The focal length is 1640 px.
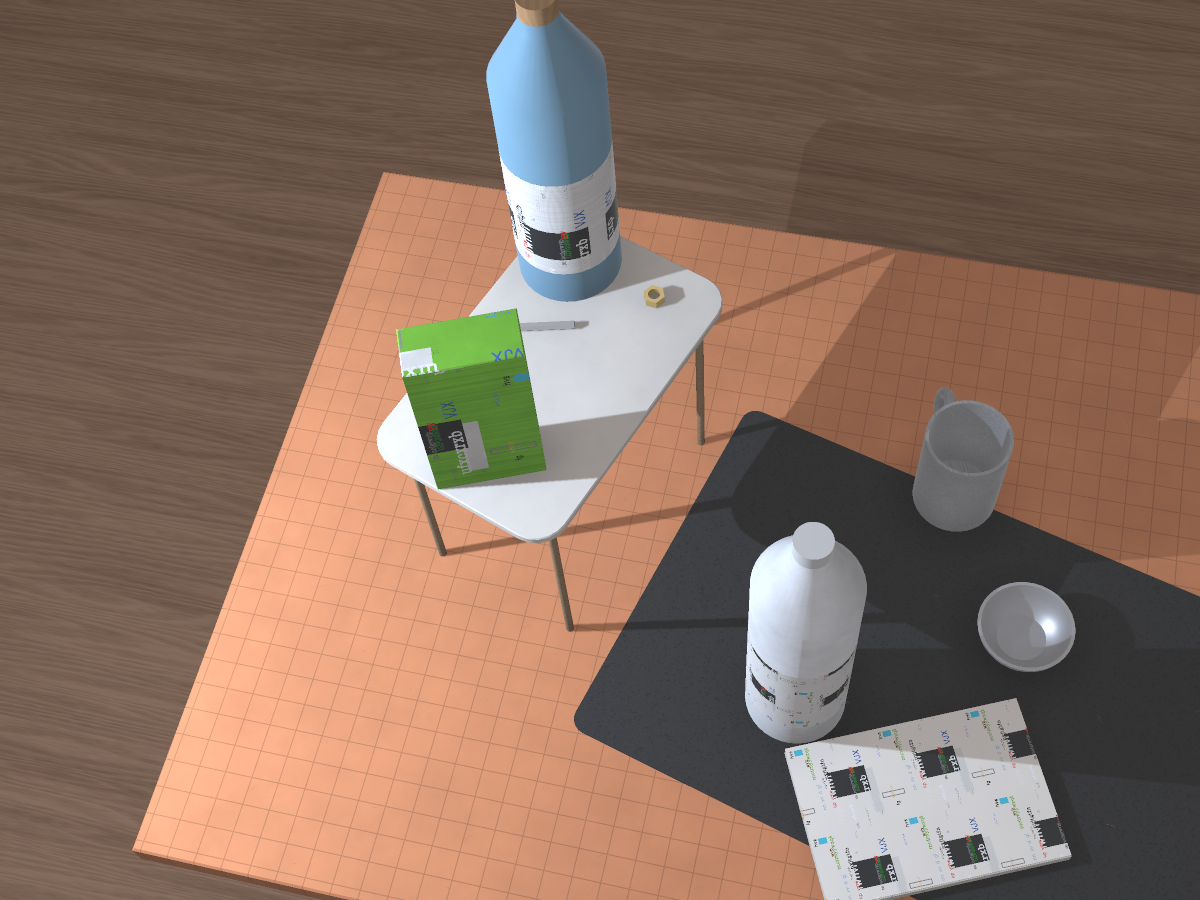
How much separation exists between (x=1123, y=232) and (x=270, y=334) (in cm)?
138.7

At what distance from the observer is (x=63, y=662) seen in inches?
94.40

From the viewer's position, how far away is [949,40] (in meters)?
2.87

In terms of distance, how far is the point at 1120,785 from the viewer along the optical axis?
138.7cm

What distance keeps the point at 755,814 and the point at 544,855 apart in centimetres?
18.2

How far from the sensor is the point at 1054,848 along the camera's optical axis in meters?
1.35

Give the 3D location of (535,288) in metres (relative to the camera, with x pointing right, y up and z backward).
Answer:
(-0.054, 0.136, -1.384)

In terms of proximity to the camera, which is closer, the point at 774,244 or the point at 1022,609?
the point at 1022,609

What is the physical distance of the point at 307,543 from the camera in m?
1.55

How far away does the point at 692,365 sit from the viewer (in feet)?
5.30

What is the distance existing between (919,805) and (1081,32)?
1.89 meters

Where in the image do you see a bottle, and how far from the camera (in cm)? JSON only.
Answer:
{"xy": [556, 153], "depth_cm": 121.3}

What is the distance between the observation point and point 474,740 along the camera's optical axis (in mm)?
1442

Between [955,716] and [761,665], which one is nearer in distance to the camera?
[761,665]

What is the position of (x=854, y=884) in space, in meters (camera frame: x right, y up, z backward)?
(0.209, -0.357, -1.350)

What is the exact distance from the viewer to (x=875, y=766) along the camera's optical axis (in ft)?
4.58

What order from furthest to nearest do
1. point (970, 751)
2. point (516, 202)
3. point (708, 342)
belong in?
point (708, 342), point (970, 751), point (516, 202)

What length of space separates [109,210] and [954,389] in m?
1.73
